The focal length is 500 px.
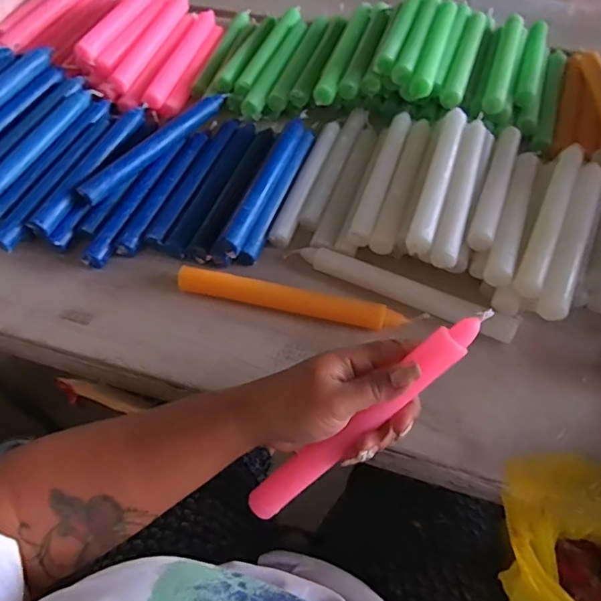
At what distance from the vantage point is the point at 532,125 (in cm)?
57.9

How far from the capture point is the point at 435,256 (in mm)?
433

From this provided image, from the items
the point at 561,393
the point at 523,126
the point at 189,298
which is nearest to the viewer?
the point at 561,393

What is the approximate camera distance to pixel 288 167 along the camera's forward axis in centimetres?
53.8

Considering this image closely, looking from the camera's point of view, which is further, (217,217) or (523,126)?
(523,126)

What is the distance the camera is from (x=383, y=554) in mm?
464

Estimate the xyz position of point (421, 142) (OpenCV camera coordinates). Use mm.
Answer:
(131, -170, 537)

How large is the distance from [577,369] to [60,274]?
489 mm

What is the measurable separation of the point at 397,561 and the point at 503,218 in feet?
1.086

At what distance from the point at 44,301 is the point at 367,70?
16.91 inches

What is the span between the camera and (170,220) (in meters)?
0.504

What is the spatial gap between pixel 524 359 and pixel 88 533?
367 millimetres

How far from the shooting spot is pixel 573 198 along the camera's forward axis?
0.463 m

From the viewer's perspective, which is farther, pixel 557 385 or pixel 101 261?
pixel 101 261

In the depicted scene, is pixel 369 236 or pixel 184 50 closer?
pixel 369 236

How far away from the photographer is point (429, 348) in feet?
1.081

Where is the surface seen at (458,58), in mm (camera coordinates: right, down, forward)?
(189, -289, 595)

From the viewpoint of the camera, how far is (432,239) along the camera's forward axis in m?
0.433

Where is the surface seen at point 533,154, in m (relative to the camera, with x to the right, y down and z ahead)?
(0.253, -0.158, 0.539)

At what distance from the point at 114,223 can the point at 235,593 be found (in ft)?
1.193

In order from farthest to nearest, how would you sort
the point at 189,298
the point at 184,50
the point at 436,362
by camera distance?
1. the point at 184,50
2. the point at 189,298
3. the point at 436,362

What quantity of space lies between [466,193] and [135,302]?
0.328 meters

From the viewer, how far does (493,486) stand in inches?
14.94
